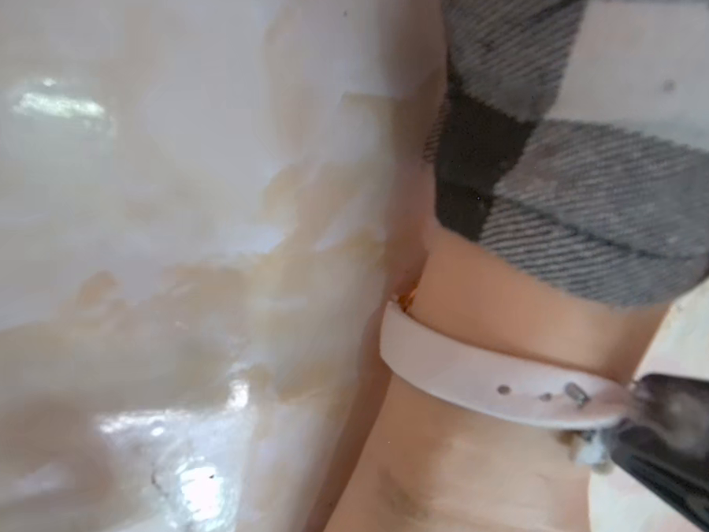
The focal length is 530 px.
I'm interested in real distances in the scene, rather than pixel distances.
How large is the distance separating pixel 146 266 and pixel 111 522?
1.96 inches

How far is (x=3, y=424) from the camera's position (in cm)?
8.1

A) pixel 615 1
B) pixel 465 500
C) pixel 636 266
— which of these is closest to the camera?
pixel 615 1

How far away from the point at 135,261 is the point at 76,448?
3.4 centimetres

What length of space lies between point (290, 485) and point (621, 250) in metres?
0.086

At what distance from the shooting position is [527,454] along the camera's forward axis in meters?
0.111

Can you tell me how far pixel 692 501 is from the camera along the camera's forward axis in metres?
0.102

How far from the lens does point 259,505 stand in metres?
0.119

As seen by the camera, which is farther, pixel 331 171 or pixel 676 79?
pixel 331 171

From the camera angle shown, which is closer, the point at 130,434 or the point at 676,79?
the point at 676,79

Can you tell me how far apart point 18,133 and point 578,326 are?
0.098 metres

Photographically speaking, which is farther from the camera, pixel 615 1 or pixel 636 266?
pixel 636 266

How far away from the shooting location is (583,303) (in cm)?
10.0

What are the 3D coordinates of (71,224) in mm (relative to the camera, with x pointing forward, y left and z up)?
(81, 44, 6)

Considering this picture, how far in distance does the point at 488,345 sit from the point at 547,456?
0.028 m

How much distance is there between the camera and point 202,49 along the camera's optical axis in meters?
0.086

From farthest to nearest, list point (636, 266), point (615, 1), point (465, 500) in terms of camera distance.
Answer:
point (465, 500), point (636, 266), point (615, 1)

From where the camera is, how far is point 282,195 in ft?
0.334

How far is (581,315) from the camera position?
0.332 ft

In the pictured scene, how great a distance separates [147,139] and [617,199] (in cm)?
7.4

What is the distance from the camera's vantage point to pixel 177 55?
84 millimetres

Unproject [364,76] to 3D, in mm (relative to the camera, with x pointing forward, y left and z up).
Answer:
(106, -1, 34)

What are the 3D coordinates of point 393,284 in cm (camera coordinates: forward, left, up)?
(12.7, -0.9, -0.4)
